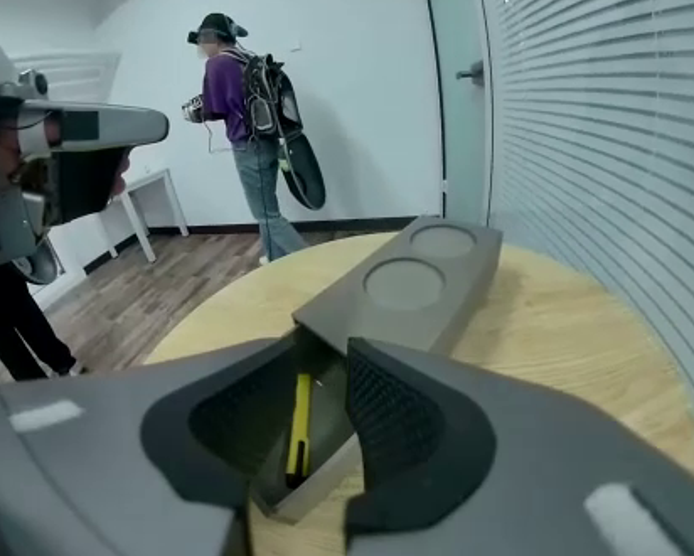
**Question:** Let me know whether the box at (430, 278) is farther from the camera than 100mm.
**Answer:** Yes

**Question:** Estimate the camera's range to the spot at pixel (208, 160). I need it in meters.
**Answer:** 1.831m

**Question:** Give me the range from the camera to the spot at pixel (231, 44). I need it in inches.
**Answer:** 31.1in

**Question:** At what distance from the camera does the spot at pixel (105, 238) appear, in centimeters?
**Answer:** 204.8cm

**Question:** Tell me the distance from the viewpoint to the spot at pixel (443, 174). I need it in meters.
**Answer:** 1.541m

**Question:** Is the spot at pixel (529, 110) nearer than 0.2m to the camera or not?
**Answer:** No

